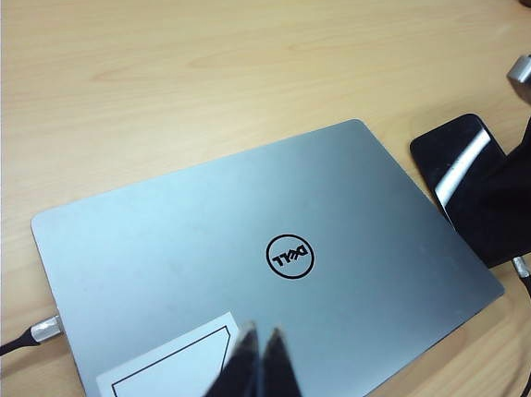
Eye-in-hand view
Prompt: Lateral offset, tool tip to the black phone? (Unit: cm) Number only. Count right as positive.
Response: +18.6

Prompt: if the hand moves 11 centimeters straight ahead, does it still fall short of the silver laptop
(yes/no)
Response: yes

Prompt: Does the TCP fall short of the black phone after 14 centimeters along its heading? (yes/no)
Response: yes

